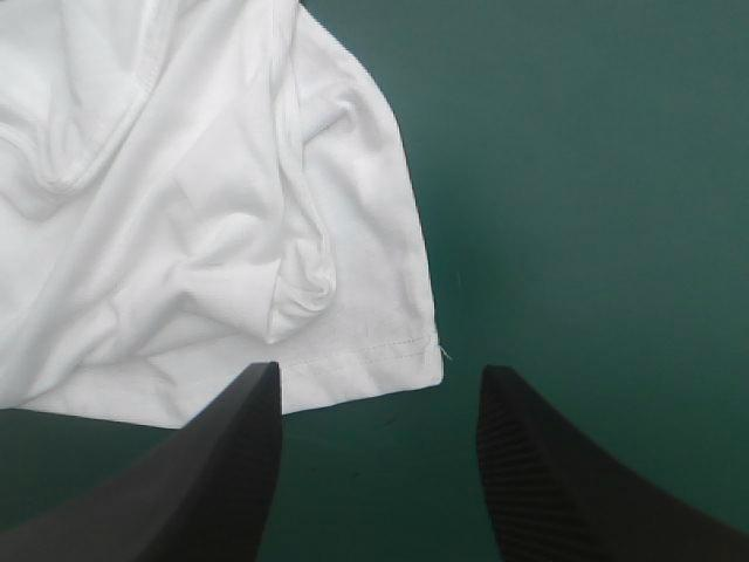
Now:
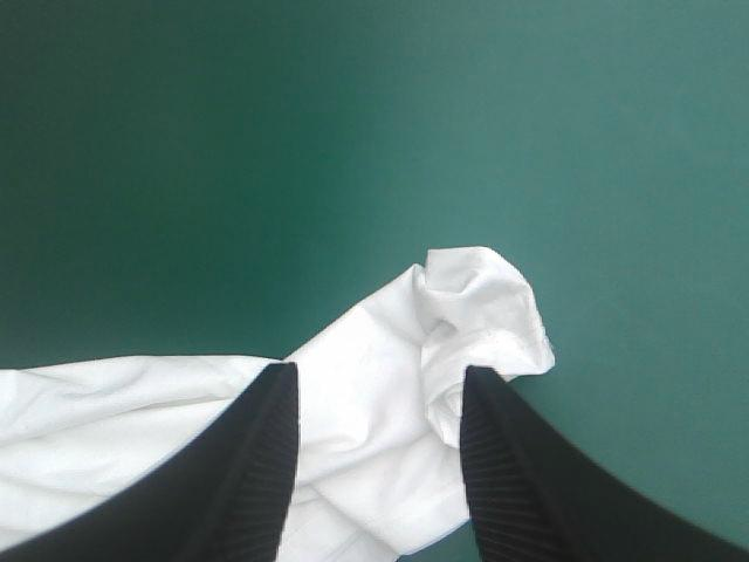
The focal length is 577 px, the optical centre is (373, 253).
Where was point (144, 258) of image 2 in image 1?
out of view
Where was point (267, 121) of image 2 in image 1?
out of view
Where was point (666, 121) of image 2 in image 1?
out of view
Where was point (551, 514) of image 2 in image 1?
on the gripper
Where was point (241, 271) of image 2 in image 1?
out of view
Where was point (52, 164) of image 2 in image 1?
out of view
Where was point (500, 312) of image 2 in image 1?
out of view
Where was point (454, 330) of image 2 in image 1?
out of view
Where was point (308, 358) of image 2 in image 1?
out of view
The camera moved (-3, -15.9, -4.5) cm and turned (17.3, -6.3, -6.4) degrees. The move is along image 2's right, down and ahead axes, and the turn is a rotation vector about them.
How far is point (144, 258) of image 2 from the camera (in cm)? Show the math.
Same point in image 1: out of view, so can't triangulate
Depth ~ 38.4 cm
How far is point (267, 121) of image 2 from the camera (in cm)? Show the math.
Same point in image 1: out of view, so can't triangulate
Depth ~ 38.5 cm
